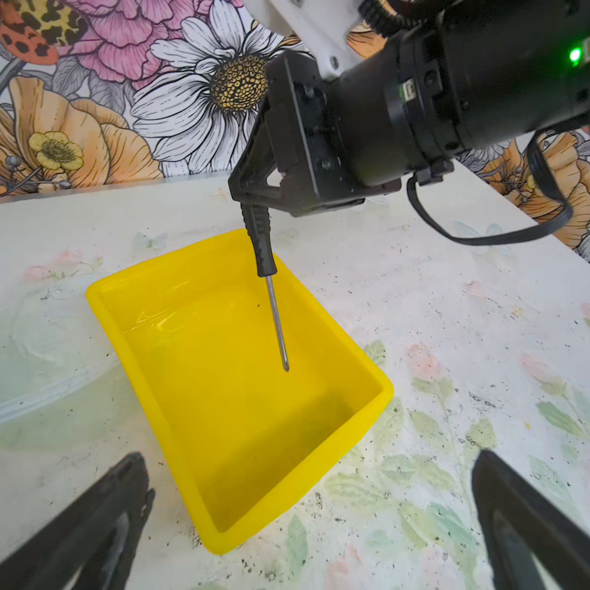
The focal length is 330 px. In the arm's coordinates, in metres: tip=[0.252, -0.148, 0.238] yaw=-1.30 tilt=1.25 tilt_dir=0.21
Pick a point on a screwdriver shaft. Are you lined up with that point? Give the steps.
Screwdriver shaft: pixel (269, 277)
Spot straight below the gripper: (260, 576)
Error right in the image ~ -0.018 m, ignoring height (the point only appears right of the landing spot because of the viewpoint)
Error up in the image ~ 0.157 m
Image right, in the arm's axes = (cos(yaw), sin(yaw)) = (cos(-1.30), sin(-1.30)) = (0.267, -0.964)
Image up, in the arm's axes = (-sin(yaw), cos(yaw)) = (0.964, 0.267)
Move = error right * image right + error up * image up = -0.018 * (0.267, -0.964) + 0.157 * (0.964, 0.267) = (0.147, 0.059) m
Goal = tip + move = (0.252, -0.148) + (0.147, 0.059) = (0.399, -0.089) m
Distance to move = sqrt(0.147**2 + 0.059**2) = 0.158 m
Lined up (within 0.02 m)? 0.158 >= 0.02, so no
